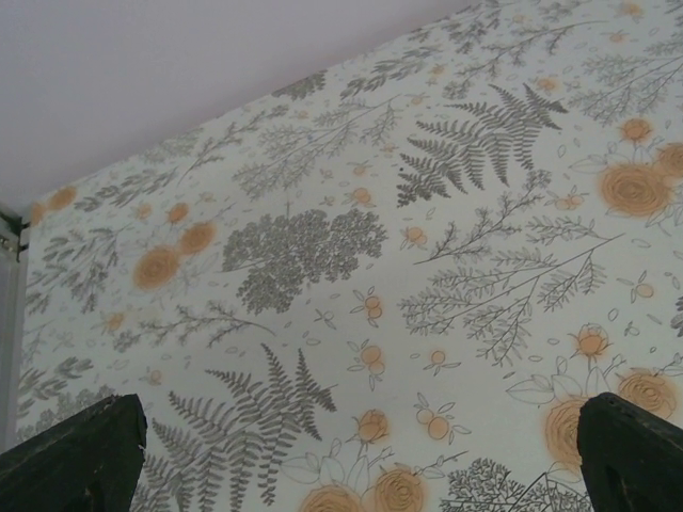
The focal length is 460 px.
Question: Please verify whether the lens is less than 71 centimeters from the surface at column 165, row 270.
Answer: yes

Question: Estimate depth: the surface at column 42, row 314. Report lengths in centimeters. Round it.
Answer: 39 centimeters

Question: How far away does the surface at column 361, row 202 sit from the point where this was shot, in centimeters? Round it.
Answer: 36 centimeters

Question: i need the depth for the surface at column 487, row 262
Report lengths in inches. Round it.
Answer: 12 inches

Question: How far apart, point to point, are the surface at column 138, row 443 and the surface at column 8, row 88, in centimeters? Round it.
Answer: 42 centimeters

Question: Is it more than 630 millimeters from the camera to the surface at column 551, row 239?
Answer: no

